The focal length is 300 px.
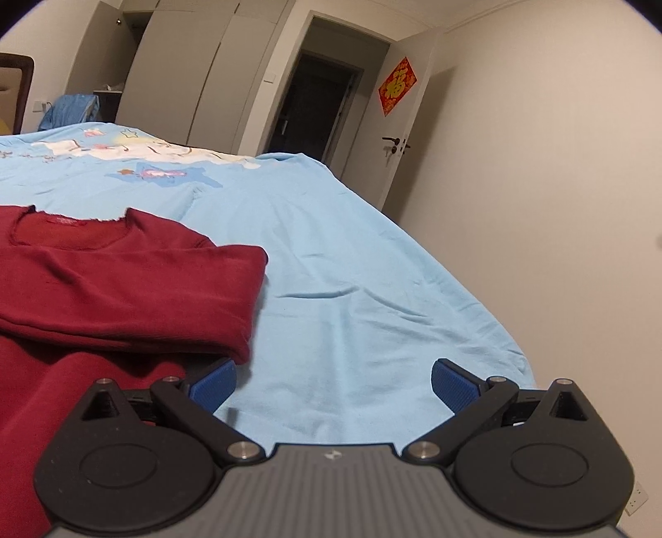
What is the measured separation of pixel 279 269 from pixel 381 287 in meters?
0.12

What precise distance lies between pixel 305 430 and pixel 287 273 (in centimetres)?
19.9

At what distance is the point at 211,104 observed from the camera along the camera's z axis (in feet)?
7.24

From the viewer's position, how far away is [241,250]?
26.9 cm

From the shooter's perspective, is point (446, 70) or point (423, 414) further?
point (446, 70)

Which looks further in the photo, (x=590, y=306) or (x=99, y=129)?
(x=99, y=129)

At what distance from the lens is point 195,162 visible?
84.7cm

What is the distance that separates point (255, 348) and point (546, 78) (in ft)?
6.28

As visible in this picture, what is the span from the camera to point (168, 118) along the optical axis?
2.15 meters

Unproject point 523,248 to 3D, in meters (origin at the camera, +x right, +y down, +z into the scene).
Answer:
(0.899, -0.186, 1.255)

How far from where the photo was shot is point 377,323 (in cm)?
27.3

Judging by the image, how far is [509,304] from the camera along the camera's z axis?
4.200ft

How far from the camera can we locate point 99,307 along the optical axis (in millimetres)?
154

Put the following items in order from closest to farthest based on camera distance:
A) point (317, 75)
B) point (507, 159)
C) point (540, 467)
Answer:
1. point (540, 467)
2. point (507, 159)
3. point (317, 75)

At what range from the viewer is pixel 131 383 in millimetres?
134

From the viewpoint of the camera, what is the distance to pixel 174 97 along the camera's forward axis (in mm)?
2075

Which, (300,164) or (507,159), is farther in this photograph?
(507,159)

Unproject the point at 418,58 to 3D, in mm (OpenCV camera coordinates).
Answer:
(645, -1762, 1807)

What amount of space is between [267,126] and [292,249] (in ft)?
8.39

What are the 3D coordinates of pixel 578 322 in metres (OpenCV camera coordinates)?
(0.948, 0.138, 0.909)

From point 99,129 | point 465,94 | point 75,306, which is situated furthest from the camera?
point 465,94

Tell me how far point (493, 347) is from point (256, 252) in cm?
27.4

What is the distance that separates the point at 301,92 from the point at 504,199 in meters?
3.37
